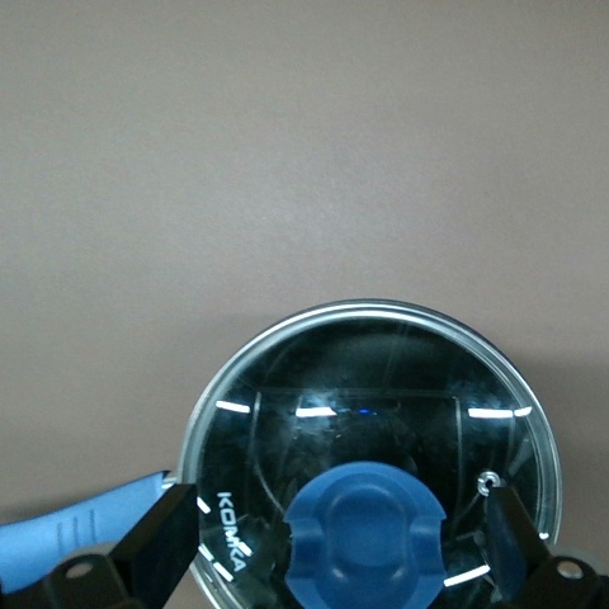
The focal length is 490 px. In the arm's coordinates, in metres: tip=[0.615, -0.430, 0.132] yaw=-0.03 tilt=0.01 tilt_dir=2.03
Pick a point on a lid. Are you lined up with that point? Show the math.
Lid: pixel (378, 381)
Going straight down, the gripper lands at: (346, 485)
Offset right in the picture ≈ 0.012 m
Offset up in the picture ≈ 0.025 m
Picture right, in the arm's axes = (cos(yaw), sin(yaw)) = (cos(-0.03), sin(-0.03)) = (1.000, -0.030)
Picture up, in the arm's axes = (-sin(yaw), cos(yaw)) = (0.030, 1.000)
Move = offset right × picture right + offset up × picture up = 0.012 × (1.000, -0.030) + 0.025 × (0.030, 1.000) = (0.013, 0.025) m
Target = tip + move = (0.615, -0.430) + (0.013, 0.025) = (0.628, -0.405) m
Length of the move = √(0.013² + 0.025²) = 0.028 m
Lined up (within 0.02 m)? 0.028 ≥ 0.02, so no
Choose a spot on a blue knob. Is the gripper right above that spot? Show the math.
Blue knob: pixel (364, 520)
Going straight down, the gripper lands at: (346, 485)
Offset right in the picture ≈ 0.006 m
Offset up in the picture ≈ -0.014 m
Picture right, in the arm's axes = (cos(yaw), sin(yaw)) = (cos(-0.03), sin(-0.03)) = (1.000, -0.030)
Picture up, in the arm's axes = (-sin(yaw), cos(yaw)) = (0.030, 1.000)
Move = offset right × picture right + offset up × picture up = 0.006 × (1.000, -0.030) + (-0.014) × (0.030, 1.000) = (0.006, -0.014) m
Target = tip + move = (0.615, -0.430) + (0.006, -0.014) = (0.621, -0.444) m
Length of the move = √(0.006² + (-0.014)²) = 0.015 m
Lined up (within 0.02 m)? 0.015 < 0.02, so yes
